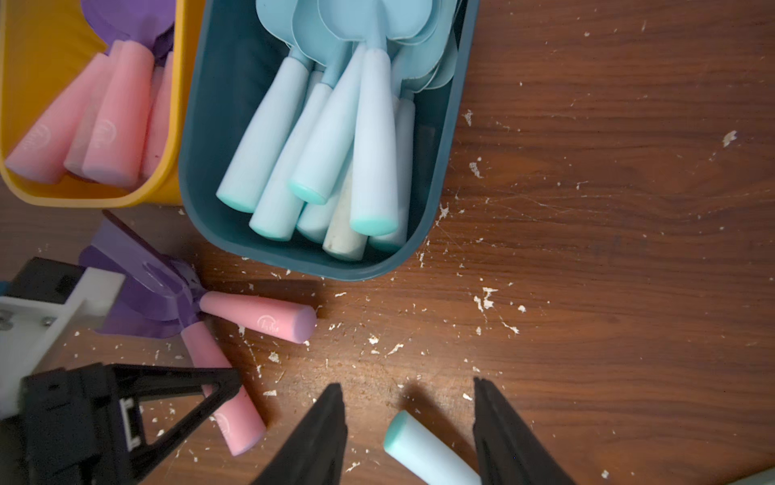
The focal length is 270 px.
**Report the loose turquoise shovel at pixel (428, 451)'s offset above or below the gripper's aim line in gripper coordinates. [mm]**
down by 115 mm

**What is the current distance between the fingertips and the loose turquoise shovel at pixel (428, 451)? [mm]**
roughly 126 mm

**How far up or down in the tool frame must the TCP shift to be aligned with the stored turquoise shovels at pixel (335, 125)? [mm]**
up by 73 mm

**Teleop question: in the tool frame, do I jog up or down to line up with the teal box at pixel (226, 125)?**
up

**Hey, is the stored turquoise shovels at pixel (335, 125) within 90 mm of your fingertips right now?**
no

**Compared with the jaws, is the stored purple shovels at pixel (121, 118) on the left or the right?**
left

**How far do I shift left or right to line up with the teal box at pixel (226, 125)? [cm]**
left by 12.7 cm

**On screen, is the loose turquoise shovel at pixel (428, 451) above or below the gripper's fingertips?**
below

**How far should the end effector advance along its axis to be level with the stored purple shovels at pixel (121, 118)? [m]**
roughly 0.169 m

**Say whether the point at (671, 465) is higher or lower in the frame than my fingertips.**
lower

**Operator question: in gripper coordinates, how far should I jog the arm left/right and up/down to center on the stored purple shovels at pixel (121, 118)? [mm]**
left by 220 mm and up by 75 mm

